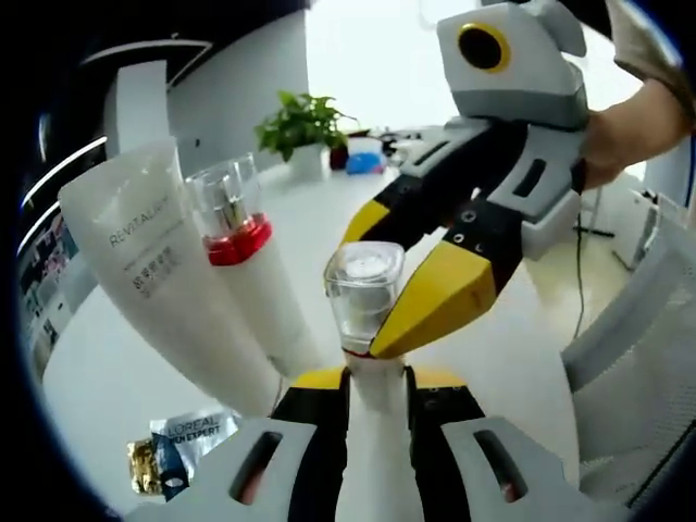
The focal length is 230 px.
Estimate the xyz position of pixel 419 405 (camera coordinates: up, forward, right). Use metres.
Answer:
(-0.050, 0.072, 0.017)

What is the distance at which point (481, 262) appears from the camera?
6.5 cm

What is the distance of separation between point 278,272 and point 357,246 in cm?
5.9

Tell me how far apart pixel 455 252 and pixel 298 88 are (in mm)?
2534

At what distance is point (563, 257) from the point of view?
0.27 meters

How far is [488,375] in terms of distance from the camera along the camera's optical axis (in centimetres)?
15.5

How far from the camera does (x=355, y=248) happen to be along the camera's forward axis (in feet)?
0.30

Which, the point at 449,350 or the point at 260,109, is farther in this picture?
the point at 260,109

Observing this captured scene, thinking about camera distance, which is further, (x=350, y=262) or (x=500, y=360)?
(x=500, y=360)

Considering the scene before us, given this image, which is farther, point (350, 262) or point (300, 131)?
point (300, 131)

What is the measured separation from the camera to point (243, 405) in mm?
94

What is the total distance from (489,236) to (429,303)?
0.098 feet

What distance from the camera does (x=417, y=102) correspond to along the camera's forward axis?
173.1 centimetres

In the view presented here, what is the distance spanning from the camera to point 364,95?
173.3cm

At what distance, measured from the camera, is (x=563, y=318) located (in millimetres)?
181

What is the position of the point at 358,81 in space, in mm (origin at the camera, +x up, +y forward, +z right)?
(1754, 1648, -119)

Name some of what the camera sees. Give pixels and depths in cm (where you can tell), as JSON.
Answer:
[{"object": "mesh office chair", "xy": [631, 359]}, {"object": "potted plant", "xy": [299, 125], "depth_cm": 68.5}]

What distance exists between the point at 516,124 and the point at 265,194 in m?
0.77
